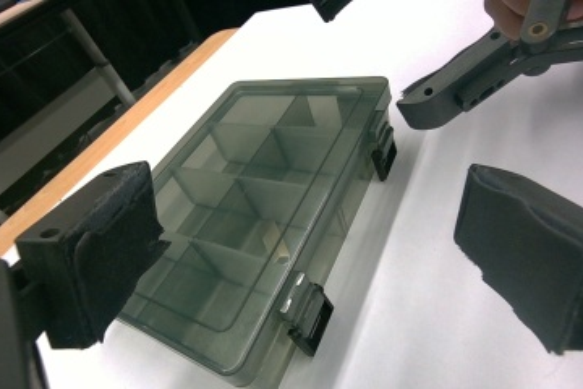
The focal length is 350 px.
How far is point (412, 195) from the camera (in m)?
0.22
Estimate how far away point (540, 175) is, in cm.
19.9
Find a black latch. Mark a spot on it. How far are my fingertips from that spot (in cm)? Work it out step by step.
Where the fingertips would meet: pixel (312, 200), depth ≈ 11.2 cm
Black latch: pixel (306, 308), depth ≈ 15.7 cm
Ahead = object depth − fingertip depth = 15.7 − 11.2 = 4.5 cm
Right of the fingertips ≈ 0.1 cm
Down from the fingertips ≈ 4.9 cm
Distance = √(ahead² + right² + down²) = √(4.5² + 0.1² + 4.9²) = 6.7 cm
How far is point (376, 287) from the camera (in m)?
0.18
